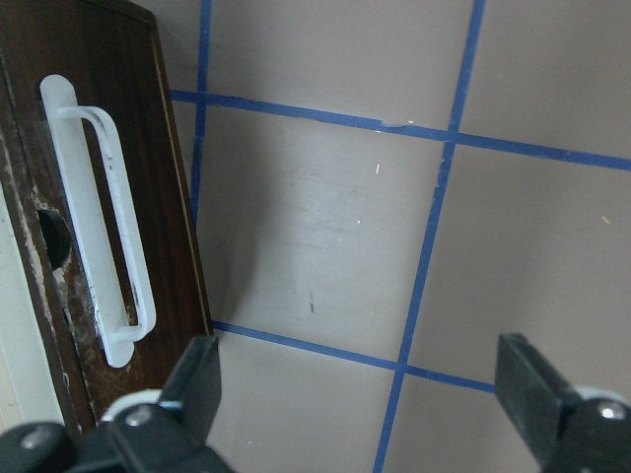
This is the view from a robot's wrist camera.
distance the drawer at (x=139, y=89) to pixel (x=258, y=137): 11.0 centimetres
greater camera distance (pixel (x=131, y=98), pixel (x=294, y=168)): pixel (x=294, y=168)
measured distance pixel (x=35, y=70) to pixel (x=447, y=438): 48.4 centimetres
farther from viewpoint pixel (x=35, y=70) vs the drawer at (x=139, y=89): the drawer at (x=139, y=89)
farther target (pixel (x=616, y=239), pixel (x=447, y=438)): pixel (x=447, y=438)
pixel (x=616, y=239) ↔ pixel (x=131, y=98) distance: 43.5 centimetres
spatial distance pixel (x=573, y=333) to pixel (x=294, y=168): 30.6 centimetres
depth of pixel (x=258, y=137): 43.8 centimetres
